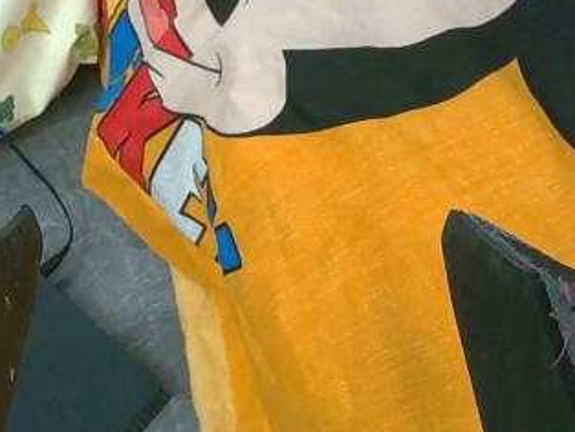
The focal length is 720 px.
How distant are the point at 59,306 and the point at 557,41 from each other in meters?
0.34

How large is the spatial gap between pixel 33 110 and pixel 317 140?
305 mm

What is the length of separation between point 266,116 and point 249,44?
1.53 inches

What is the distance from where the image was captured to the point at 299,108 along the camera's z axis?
0.34 metres

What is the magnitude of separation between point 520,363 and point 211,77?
0.29m

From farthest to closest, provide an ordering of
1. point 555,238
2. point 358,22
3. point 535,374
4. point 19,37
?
point 19,37, point 358,22, point 555,238, point 535,374

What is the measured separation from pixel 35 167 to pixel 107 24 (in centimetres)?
13.9

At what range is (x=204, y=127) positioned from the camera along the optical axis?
379 millimetres

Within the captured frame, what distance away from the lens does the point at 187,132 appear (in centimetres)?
39.1

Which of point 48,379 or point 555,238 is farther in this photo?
point 48,379

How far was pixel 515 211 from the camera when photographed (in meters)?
0.29

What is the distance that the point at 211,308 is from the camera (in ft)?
1.53

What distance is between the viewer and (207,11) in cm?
39.6

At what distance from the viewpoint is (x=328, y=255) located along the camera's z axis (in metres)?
0.32

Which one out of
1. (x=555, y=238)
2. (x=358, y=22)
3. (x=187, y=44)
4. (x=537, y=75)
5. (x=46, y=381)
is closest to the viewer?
(x=555, y=238)

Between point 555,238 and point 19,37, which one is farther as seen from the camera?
point 19,37

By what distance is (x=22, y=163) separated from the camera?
567 mm

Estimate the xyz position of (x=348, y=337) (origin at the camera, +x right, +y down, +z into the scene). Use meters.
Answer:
(0.025, 0.050, 0.308)

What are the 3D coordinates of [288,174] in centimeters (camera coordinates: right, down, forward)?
(0.0, -2.0, 33.7)

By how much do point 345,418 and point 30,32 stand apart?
37.9cm

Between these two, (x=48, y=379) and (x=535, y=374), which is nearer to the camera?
(x=535, y=374)

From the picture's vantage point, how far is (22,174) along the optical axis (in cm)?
56.1

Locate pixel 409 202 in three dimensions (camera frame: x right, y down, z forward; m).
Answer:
(0.051, -0.006, 0.307)
